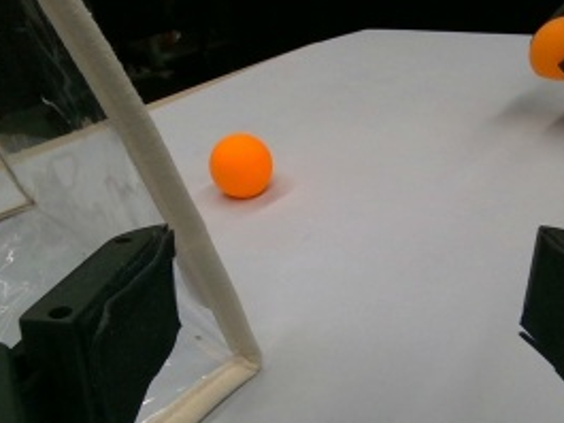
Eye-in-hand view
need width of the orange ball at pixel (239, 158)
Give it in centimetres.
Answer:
3.8 cm.
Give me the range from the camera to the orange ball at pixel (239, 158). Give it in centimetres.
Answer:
28.1 cm.
